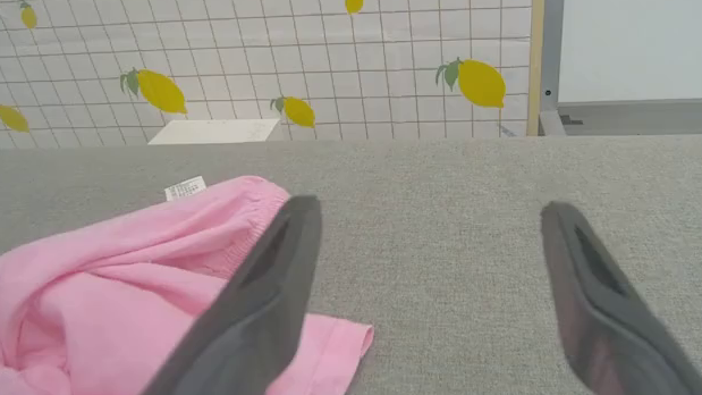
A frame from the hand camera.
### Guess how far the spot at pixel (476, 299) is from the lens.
The camera is separated from the spot at pixel (476, 299) by 28.8 cm.

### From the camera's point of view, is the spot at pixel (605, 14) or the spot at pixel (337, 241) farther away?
Looking at the spot at pixel (337, 241) and the spot at pixel (605, 14), the one further back is the spot at pixel (605, 14).

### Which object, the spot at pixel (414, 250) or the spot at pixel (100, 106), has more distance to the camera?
Depth comparison of the spot at pixel (414, 250) and the spot at pixel (100, 106): the farther is the spot at pixel (100, 106).

